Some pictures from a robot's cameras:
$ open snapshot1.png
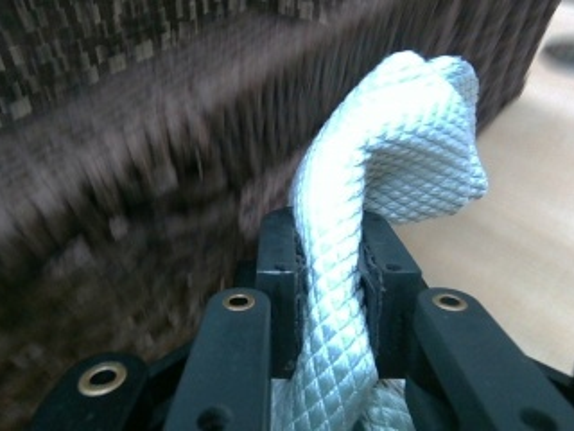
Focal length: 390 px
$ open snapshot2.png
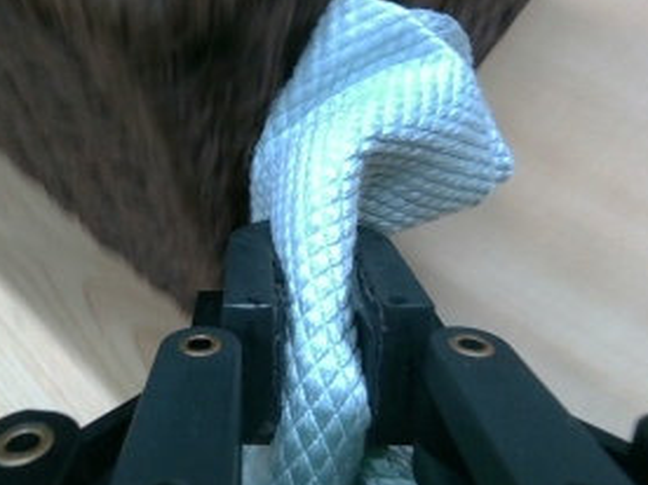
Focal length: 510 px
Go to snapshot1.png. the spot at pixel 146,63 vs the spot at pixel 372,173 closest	the spot at pixel 372,173
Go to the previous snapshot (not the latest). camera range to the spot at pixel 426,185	4.2 inches
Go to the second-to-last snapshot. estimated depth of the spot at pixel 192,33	12.8 inches
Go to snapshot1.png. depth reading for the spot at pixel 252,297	2.8 inches
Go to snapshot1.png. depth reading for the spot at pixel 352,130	3.5 inches
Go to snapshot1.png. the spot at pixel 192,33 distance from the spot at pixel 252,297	12.3 inches
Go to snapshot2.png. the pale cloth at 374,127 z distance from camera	3.5 inches
